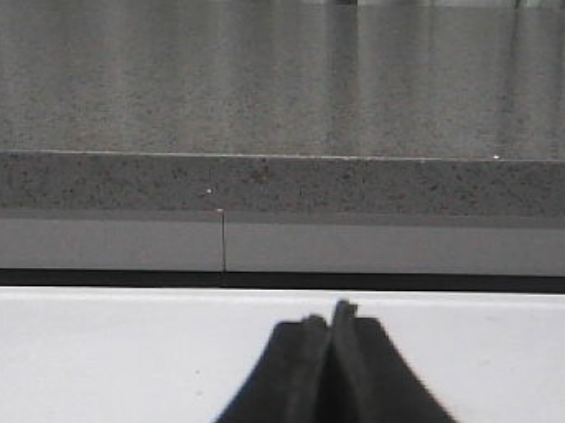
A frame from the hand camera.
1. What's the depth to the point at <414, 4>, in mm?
approximately 1111 millimetres
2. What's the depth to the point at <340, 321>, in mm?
approximately 122 millimetres
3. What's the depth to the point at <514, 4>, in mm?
approximately 1076 millimetres
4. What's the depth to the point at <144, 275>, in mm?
approximately 563 millimetres
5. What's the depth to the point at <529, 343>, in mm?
approximately 483 millimetres
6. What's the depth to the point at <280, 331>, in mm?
approximately 118 millimetres
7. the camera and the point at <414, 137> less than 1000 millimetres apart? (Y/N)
Y
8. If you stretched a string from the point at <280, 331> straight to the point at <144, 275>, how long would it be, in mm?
approximately 456 millimetres
